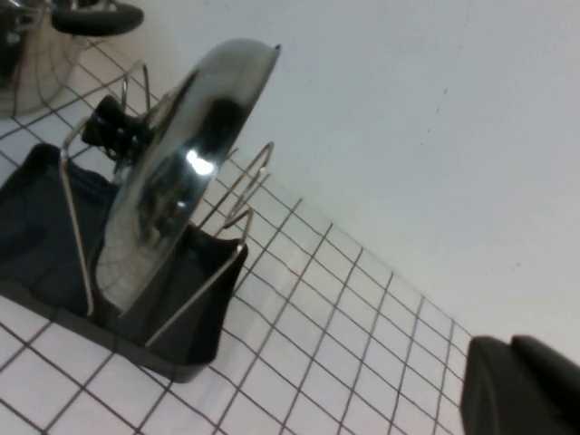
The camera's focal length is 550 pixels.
Input: For this image, determine the depth of pixel x=534, y=294. (Unit: millimeters) Roughly is fine. Leave out the unit.
Output: 633
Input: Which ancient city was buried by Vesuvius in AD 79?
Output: Pompeii was buried when Mount Vesuvius erupted in AD 79.
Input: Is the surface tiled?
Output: Yes
Input: Roughly how much farther back than pixel x=253, y=253 is pixel x=394, y=240, in millimeters? Roughly is fine. Leave out the unit.
Output: 89
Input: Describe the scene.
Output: A shiny metal lid with a black knob stands upright in a wire rack with a black tray, on a white tiled surface with dark grout lines. Part of a metal pot with a dark handle is visible at the upper left, and a plain pale wall is behind. A dark, blurry shape, probably part of the gripper, shows at the lower right.
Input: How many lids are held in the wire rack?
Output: One
